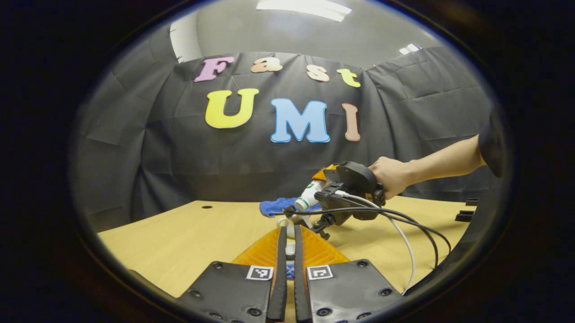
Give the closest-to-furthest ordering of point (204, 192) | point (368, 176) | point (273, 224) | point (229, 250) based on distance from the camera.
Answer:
point (368, 176) < point (229, 250) < point (273, 224) < point (204, 192)

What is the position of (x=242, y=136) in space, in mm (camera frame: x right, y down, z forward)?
(-267, -178, 765)

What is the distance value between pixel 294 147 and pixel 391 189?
0.64 m

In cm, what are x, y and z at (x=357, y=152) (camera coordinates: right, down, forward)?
(45.6, -9.6, 91.7)

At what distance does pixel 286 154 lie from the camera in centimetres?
80.8

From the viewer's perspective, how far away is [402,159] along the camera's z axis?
2.561ft

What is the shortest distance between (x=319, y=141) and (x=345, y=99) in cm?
45.2

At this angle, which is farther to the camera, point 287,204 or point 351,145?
point 351,145

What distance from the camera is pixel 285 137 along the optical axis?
31.75 inches

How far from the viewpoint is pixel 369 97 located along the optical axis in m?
0.95

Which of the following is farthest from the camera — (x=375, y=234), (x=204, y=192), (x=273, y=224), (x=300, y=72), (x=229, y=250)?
(x=300, y=72)

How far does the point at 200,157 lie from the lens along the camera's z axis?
2.344 ft

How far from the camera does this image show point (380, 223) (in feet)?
1.19

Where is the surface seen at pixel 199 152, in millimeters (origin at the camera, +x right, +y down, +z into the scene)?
(-526, -81, 712)

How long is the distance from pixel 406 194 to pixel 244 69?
1.47 metres

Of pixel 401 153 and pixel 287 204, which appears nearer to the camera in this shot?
pixel 287 204

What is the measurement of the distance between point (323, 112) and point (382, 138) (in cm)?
49.3

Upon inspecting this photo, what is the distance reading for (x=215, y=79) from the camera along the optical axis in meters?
0.73

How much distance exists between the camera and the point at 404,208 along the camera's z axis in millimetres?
451

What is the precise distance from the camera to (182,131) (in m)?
0.68

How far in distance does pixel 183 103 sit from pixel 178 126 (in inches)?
7.46

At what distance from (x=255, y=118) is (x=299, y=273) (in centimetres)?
83.7
